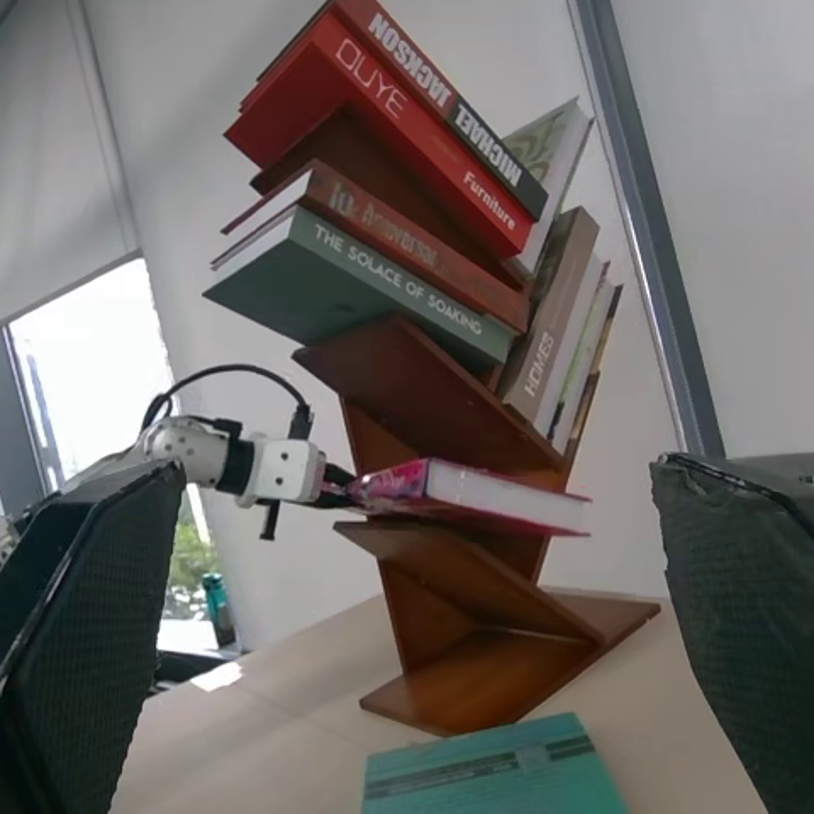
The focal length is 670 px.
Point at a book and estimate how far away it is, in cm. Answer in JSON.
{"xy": [438, 490], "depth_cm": 47.1}
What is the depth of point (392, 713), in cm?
59.8
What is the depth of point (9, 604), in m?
0.062
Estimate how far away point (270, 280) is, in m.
0.480
